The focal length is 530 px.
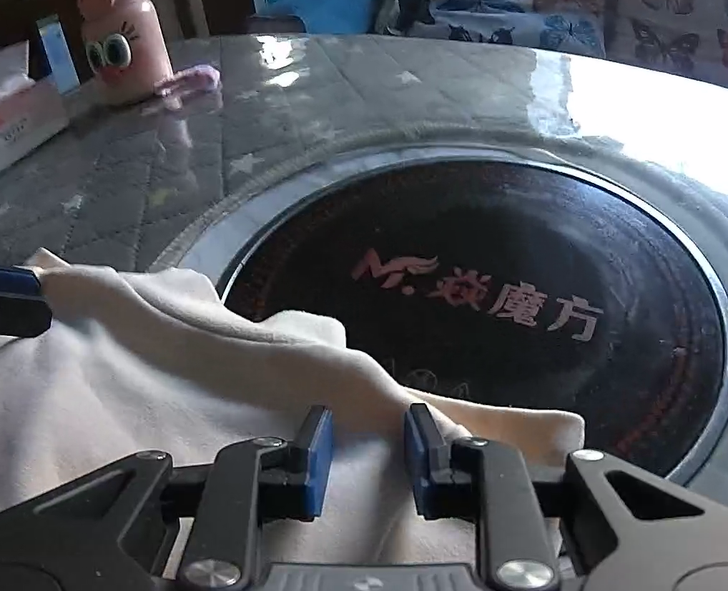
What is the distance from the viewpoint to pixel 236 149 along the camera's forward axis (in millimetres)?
363

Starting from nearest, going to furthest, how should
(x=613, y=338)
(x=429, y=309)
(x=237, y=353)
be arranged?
(x=237, y=353) → (x=613, y=338) → (x=429, y=309)

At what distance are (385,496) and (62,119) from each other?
511 mm

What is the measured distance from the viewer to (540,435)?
6.20 inches

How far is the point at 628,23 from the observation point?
4.349ft

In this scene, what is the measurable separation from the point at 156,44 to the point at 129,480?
515 mm

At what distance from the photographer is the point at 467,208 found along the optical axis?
0.280 metres

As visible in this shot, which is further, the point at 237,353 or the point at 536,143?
the point at 536,143

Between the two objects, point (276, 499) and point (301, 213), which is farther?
point (301, 213)

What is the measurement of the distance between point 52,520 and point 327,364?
0.342 ft

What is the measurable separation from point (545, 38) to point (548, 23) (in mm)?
64

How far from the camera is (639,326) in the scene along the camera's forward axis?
20.4cm

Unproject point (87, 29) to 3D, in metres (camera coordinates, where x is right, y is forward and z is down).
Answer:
(-0.278, 0.434, -0.266)

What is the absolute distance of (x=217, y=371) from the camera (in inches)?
6.78

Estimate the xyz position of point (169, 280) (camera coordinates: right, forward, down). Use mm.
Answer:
(-87, 229, -7)

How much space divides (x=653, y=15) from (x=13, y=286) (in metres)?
1.696

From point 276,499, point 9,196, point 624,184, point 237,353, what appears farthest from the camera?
point 9,196

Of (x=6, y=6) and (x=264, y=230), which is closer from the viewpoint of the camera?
(x=264, y=230)

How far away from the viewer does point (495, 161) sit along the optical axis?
31.2 centimetres

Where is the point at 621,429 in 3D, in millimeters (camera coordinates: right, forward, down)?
(92, 172, 48)

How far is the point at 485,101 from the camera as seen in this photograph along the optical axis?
0.380 metres

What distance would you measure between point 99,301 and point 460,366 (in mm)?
158

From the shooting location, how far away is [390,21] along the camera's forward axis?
154.8 cm
